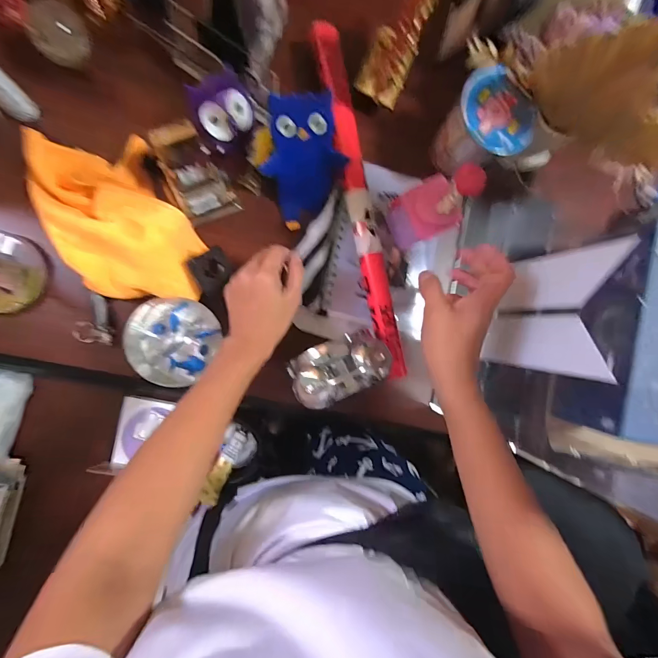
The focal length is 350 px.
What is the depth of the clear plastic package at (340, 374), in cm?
38.7
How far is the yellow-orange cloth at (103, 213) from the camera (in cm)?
40.9
